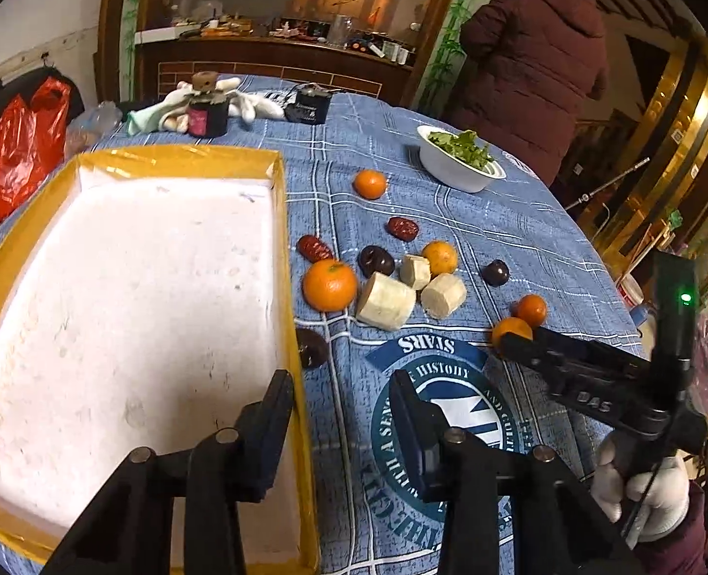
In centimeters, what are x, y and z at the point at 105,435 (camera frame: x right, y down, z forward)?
(-13.7, 8.1, 10.8)

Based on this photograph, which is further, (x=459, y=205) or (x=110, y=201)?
(x=459, y=205)

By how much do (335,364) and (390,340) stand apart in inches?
1.80

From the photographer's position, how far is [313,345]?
0.177 meters

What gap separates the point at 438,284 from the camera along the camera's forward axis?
0.746 ft

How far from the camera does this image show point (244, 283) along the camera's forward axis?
0.203m

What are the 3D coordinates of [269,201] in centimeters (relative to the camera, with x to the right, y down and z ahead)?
(-7.7, -8.0, 26.3)

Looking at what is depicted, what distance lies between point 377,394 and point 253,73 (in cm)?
125.7

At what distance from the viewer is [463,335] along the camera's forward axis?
0.763ft

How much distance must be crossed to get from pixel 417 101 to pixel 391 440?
1.463 m

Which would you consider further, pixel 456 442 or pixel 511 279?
pixel 511 279

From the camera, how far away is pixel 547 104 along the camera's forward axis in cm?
65.4

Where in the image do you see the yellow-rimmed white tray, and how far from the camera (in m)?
(229,287), 0.197 m

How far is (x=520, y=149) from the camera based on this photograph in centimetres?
78.1

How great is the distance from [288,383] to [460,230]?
0.297 metres

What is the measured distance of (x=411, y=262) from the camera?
0.767ft

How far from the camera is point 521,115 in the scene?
0.717 m
